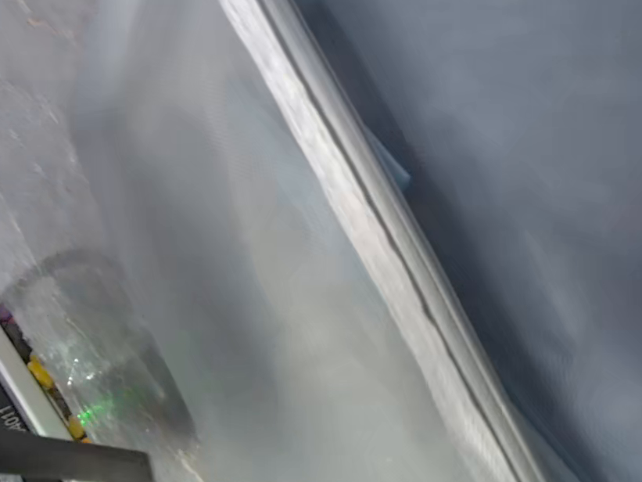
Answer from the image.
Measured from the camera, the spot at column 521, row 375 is 0.108m away.
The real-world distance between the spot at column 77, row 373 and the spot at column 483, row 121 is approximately 0.234m.
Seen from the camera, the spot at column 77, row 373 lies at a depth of 0.274m.
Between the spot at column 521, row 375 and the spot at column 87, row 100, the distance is 0.176m.
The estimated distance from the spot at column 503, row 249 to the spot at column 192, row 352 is 0.129m.
